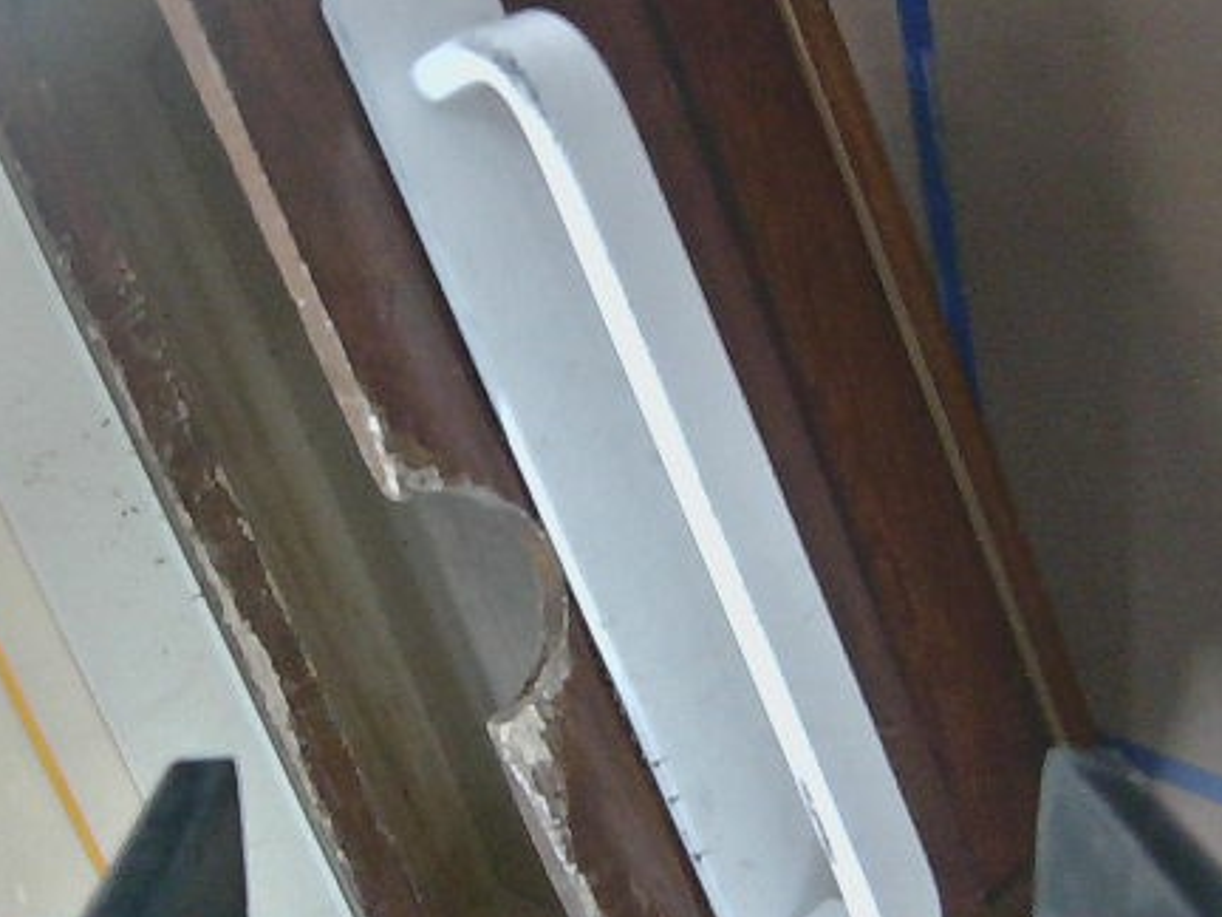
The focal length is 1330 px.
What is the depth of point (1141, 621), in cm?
34.6
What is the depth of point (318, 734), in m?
0.27
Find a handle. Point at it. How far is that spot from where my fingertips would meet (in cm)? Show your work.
Where the fingertips would meet: at (639, 767), depth ≈ 15.9 cm
Handle: at (499, 111), depth ≈ 19.9 cm
Ahead = object depth − fingertip depth = 19.9 − 15.9 = 4.0 cm
Right of the fingertips ≈ -1.8 cm
Down from the fingertips ≈ -8.9 cm
Distance = √(ahead² + right² + down²) = √(4.0² + (-1.8)² + (-8.9)²) = 9.9 cm
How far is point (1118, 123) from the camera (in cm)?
29.2
